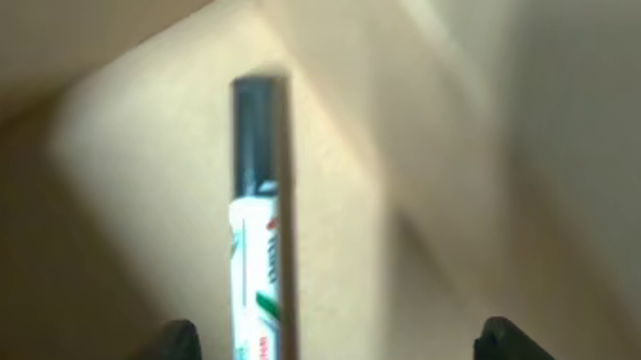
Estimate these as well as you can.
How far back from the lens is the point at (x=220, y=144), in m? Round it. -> 0.20 metres
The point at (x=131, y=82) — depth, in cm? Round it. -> 20 centimetres
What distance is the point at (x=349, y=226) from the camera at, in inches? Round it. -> 8 inches
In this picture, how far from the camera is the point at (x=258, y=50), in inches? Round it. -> 8 inches
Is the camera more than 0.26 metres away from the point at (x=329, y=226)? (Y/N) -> N
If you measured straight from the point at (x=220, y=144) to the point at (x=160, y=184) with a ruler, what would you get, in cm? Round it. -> 2 centimetres
